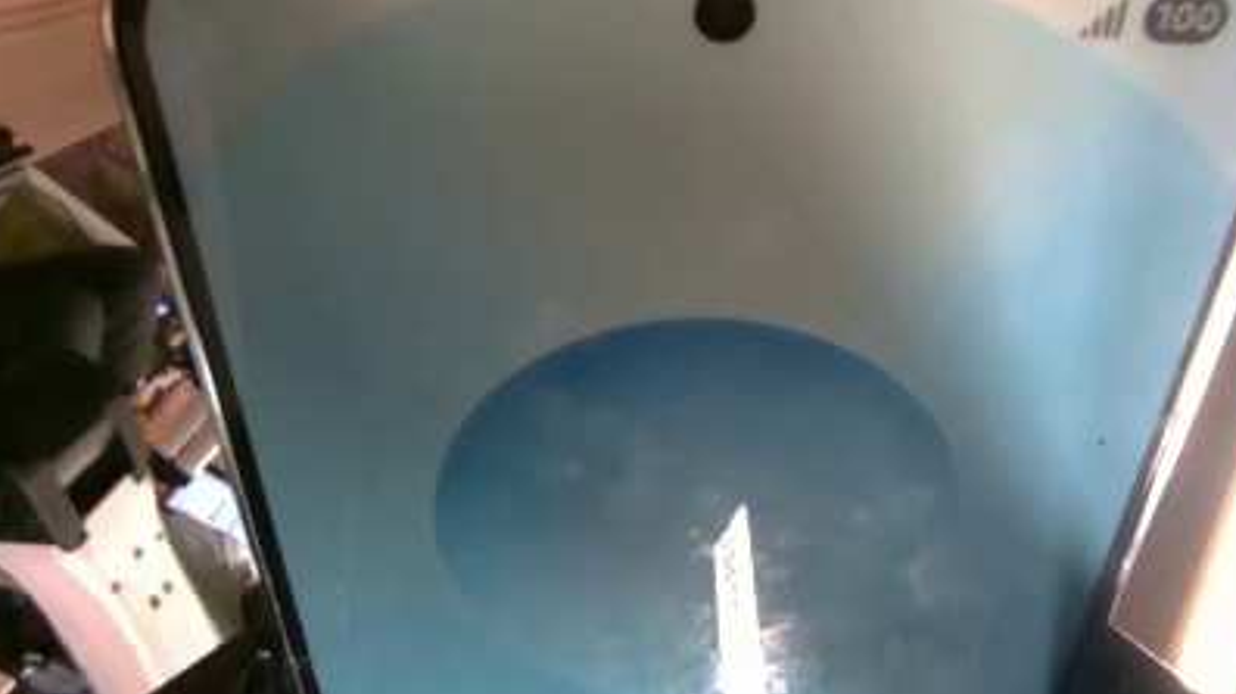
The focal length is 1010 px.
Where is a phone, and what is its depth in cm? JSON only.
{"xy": [717, 216], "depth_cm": 7.0}
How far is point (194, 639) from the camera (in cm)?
52.2
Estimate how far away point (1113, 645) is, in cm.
8.3
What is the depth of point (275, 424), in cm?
7.8
